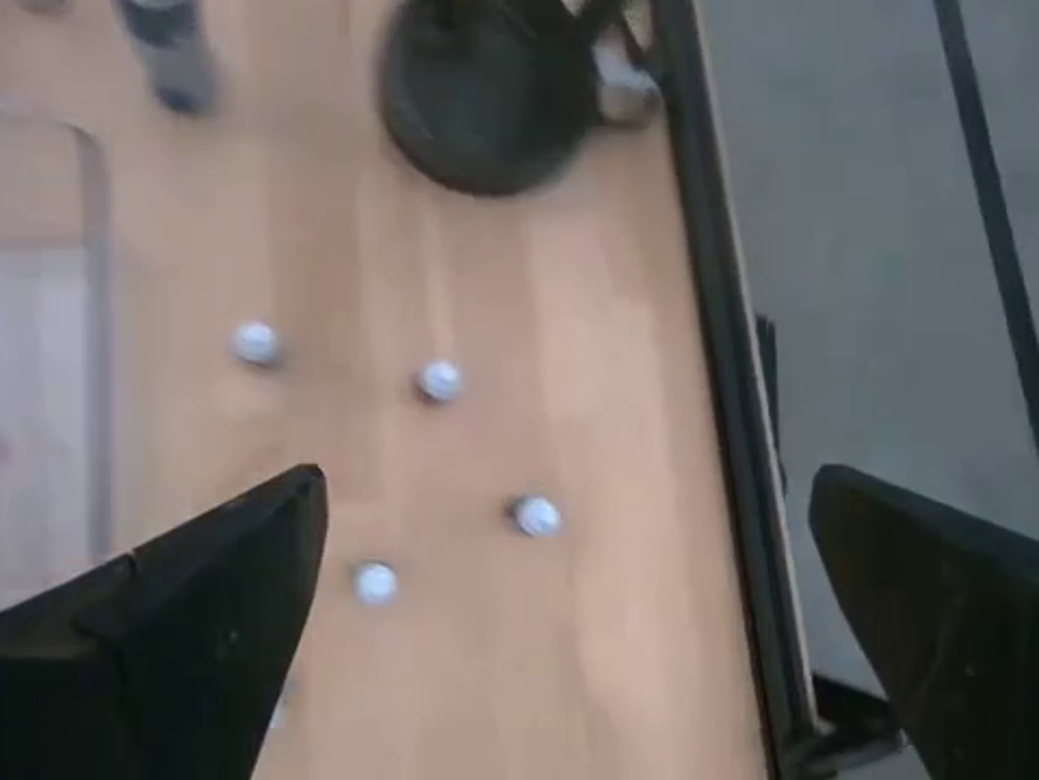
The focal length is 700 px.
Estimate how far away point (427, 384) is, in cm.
35.6
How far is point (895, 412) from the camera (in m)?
1.29
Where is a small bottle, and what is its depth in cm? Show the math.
Location: (172, 44)
Edge pixels: (141, 62), (206, 45)
Size in the image = √((206 − 141)² + (62 − 45)²) = 67 px
Actual size ≈ 3.1 cm
Depth = focal length × actual size ÷ size in the image = 700 × 3.1 ÷ 67 = 32.4 cm
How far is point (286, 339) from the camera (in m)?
0.36
